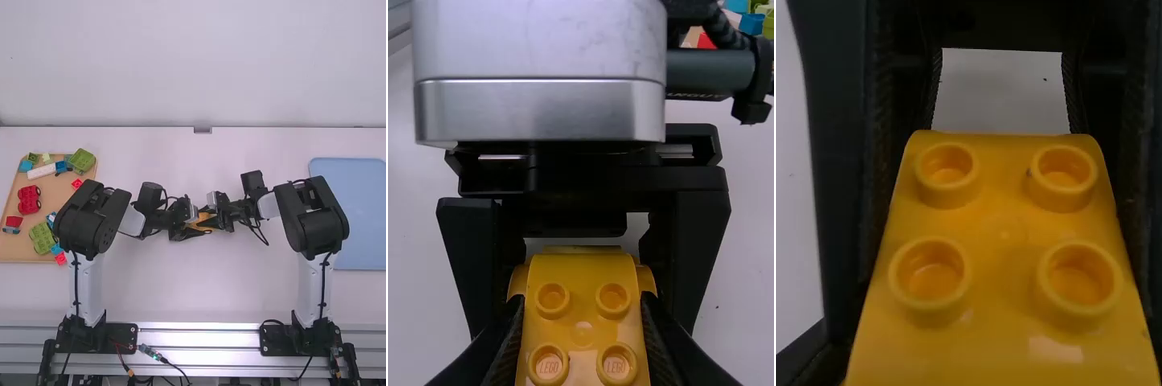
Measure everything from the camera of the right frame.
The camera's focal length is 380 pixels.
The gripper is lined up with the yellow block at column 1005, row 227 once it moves 0.2 cm to the right and 4.1 cm up.
